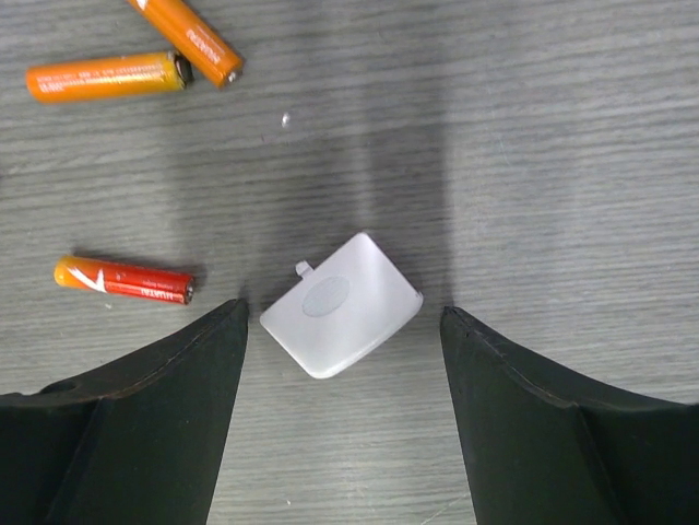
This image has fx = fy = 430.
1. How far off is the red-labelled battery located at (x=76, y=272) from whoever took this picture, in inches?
Close to 5 inches.
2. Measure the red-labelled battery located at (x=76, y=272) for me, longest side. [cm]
around 4 centimetres
